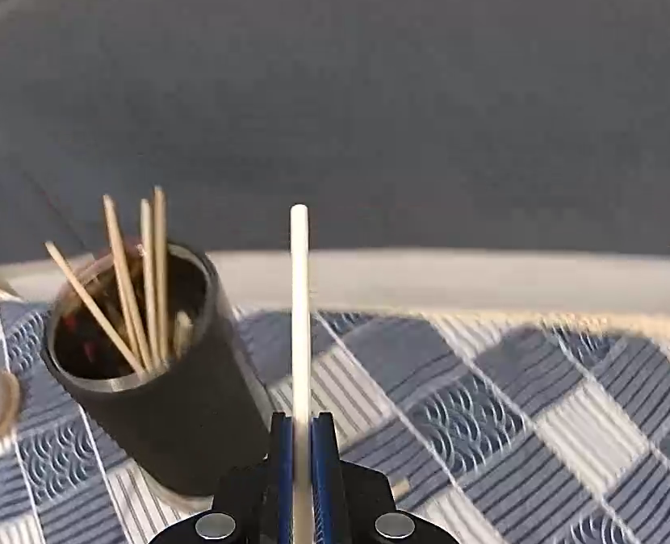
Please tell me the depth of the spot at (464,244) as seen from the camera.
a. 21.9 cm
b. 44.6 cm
b
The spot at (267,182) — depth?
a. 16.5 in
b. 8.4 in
a
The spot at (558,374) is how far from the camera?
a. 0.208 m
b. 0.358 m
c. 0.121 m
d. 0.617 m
b
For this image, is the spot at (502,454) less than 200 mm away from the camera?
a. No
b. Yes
a
